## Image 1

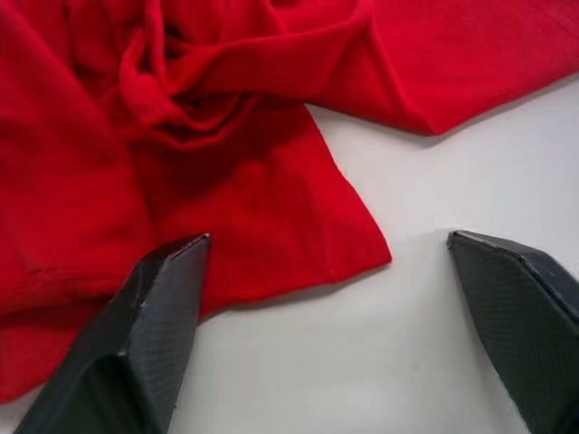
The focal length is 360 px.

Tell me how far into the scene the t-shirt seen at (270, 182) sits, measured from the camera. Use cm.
About 11.2 cm.
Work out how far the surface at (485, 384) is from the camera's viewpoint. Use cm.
About 8.8 cm.
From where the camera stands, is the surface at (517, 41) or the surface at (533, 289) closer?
The surface at (533, 289).
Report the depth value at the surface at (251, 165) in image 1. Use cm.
About 11.1 cm.
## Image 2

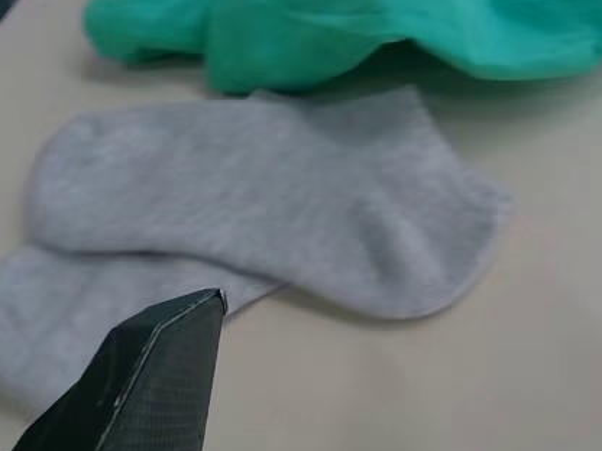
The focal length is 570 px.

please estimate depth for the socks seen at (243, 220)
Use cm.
About 19.7 cm.
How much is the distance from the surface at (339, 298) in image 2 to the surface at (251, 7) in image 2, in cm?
About 14.6 cm.
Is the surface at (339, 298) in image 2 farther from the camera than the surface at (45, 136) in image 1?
Yes.
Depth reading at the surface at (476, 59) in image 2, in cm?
About 20.0 cm.
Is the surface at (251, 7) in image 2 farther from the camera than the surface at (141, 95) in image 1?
Yes.
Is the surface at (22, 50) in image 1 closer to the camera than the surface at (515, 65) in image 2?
Yes.
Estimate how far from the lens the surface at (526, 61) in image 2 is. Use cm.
About 20.6 cm.
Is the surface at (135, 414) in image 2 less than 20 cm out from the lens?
Yes.
